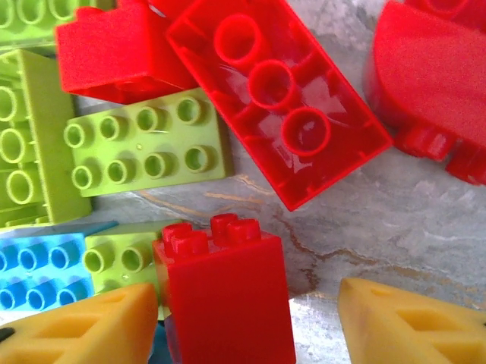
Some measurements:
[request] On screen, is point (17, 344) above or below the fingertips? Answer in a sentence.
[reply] Point (17, 344) appears below the fingertips in the picture.
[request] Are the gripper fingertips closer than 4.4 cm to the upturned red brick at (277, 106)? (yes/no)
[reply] No.
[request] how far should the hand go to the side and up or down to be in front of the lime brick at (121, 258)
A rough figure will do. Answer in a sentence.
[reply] Getting the TCP in line with the lime brick at (121, 258) takes 4 cm to the left and 0 cm up.
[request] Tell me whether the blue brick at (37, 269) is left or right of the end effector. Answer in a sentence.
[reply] Relative to the gripper, the blue brick at (37, 269) is on the left.
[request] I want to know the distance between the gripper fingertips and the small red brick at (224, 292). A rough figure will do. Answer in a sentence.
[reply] Distance from the claw tips to the small red brick at (224, 292) is estimated at 2 cm.
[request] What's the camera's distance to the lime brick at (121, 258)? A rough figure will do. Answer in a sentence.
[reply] In this image, the depth of the lime brick at (121, 258) is roughly 10 cm.
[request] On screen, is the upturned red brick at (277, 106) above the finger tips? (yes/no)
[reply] Yes.
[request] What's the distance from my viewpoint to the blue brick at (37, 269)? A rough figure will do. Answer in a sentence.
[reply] The range from the camera to the blue brick at (37, 269) is 12 cm.
